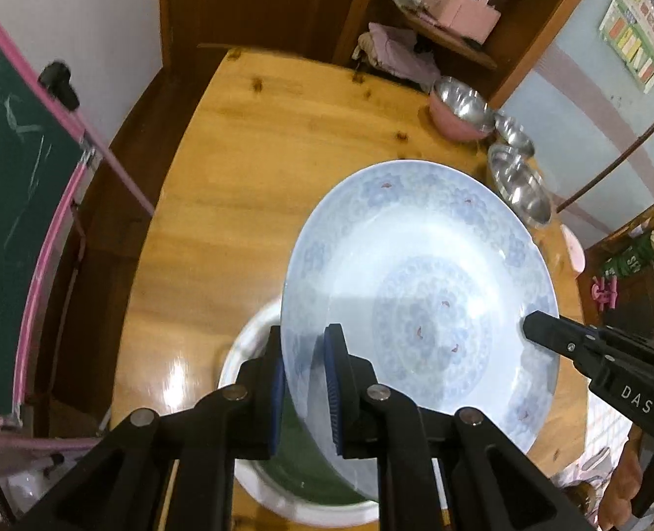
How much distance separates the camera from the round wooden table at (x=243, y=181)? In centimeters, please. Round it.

Roughly 30cm.

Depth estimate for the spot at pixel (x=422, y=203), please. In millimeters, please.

163mm from the camera.

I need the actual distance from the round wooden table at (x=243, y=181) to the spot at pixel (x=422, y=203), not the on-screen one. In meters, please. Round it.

My estimate is 0.21m.

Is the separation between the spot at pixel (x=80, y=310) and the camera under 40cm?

No

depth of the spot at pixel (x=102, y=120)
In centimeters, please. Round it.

About 77cm.

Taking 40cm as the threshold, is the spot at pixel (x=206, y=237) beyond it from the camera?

No

